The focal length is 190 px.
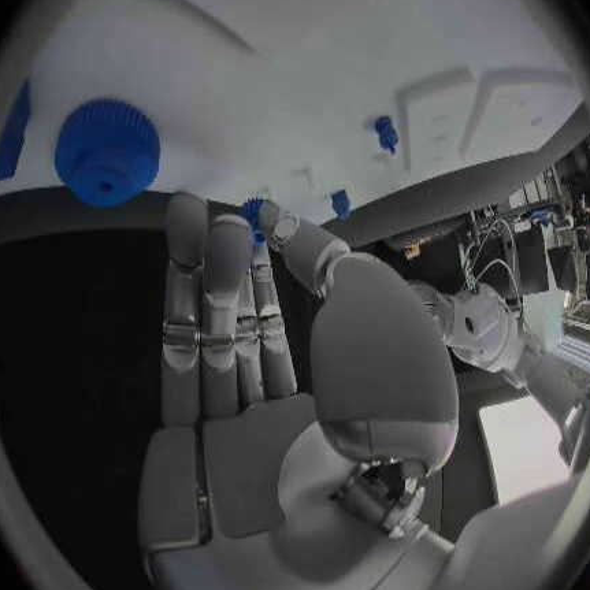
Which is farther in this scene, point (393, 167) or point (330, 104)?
point (393, 167)

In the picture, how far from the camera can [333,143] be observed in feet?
0.391

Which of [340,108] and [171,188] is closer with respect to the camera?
[340,108]

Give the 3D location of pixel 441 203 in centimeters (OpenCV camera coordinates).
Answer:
(34.1, -16.8, 32.6)

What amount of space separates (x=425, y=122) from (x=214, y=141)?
0.144 metres

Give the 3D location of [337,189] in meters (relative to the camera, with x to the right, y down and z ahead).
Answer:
(0.049, -0.097, 0.195)

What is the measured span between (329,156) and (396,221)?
37.1 cm

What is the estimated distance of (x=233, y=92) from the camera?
0.213 ft

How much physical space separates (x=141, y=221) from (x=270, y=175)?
134mm

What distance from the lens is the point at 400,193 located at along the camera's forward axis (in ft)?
0.825

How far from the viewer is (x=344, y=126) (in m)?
0.103

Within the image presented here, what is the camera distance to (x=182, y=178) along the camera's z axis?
10.9cm

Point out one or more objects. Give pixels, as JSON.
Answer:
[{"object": "blue gear", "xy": [106, 152]}]

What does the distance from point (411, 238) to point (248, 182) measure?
1466 mm

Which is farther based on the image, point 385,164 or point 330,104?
point 385,164

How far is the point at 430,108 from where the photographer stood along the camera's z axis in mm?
76

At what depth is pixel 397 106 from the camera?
8.4 centimetres

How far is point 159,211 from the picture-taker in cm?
13.9
